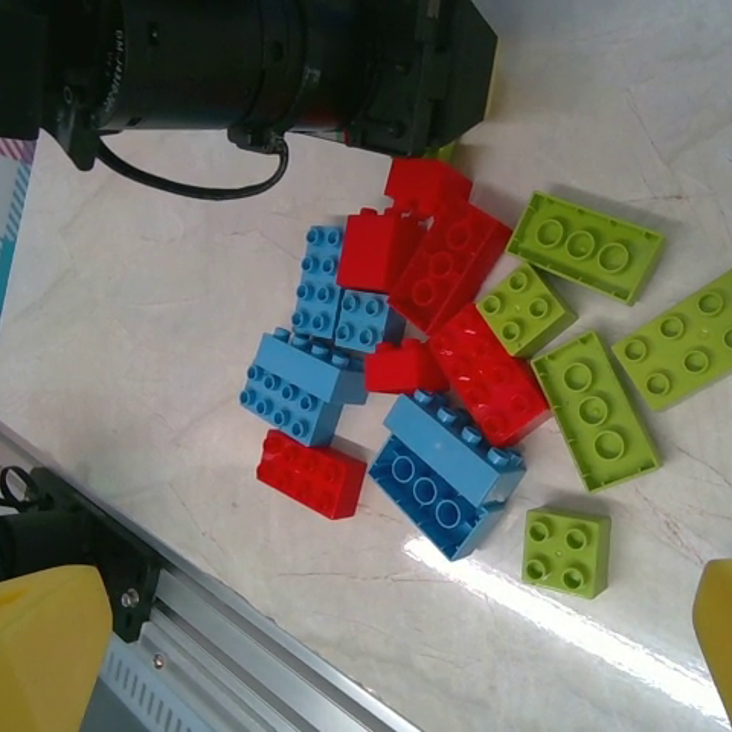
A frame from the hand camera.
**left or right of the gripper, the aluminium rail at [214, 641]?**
left

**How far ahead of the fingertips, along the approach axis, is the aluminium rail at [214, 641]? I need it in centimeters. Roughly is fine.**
21

